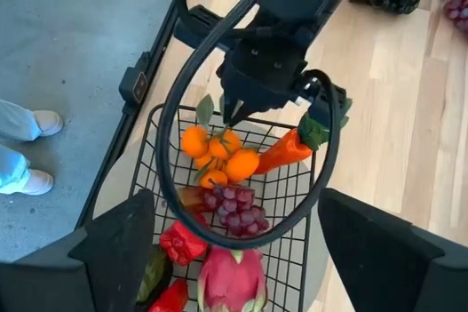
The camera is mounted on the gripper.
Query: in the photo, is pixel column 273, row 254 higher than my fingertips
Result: no
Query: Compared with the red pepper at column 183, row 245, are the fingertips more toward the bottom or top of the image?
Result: top
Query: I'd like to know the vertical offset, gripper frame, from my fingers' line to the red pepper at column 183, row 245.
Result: down by 18.6 centimetres
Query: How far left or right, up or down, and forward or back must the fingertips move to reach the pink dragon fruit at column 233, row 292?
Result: right by 2.7 centimetres / down by 21.2 centimetres / forward by 17.1 centimetres
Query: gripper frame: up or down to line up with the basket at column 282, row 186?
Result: down
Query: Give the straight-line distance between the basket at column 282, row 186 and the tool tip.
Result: approx. 39.6 centimetres
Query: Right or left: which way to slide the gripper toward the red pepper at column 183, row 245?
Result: left
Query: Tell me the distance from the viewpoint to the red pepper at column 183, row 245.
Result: approx. 38.6 centimetres
